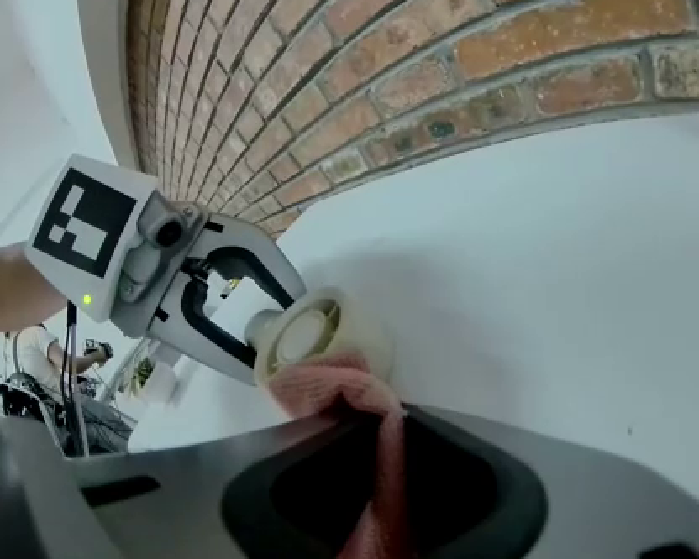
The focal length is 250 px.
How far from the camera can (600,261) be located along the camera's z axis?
0.090 metres

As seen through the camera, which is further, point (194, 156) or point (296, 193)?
point (194, 156)

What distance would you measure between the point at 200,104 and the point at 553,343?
0.764 metres

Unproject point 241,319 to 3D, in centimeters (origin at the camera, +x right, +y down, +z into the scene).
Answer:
(-14.9, 5.4, 33.9)

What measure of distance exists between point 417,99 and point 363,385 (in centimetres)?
31.2

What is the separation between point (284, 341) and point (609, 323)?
16.1 centimetres

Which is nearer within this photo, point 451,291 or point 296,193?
point 451,291

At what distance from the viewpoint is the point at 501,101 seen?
0.201 meters

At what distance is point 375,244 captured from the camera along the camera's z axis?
25.2cm

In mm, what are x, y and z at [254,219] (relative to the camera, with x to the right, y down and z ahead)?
(-333, -209, 864)

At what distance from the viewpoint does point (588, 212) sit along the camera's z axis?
110mm

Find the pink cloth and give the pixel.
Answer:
(331, 390)

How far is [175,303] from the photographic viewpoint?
16.3cm

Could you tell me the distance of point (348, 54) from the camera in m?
0.255

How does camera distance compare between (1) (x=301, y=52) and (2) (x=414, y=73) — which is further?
(1) (x=301, y=52)

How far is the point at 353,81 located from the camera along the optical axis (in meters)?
0.284

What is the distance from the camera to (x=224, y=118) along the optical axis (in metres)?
0.504

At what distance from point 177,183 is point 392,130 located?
4.085ft
